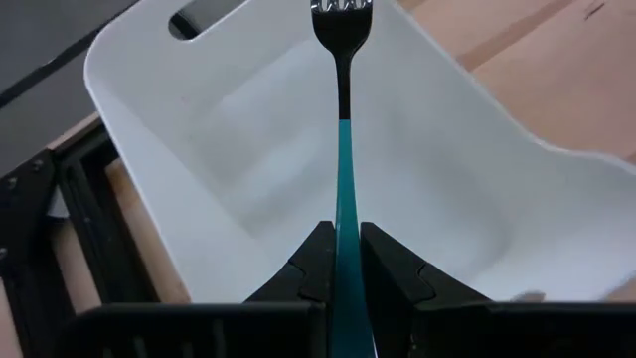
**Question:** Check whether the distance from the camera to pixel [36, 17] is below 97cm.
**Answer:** no

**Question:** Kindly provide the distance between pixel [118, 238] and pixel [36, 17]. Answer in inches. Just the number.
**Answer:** 79.9

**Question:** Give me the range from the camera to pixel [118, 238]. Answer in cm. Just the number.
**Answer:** 20.3

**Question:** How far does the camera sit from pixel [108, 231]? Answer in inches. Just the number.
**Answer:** 8.1

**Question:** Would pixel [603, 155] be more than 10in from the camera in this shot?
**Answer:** no

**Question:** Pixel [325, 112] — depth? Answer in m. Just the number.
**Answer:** 0.203

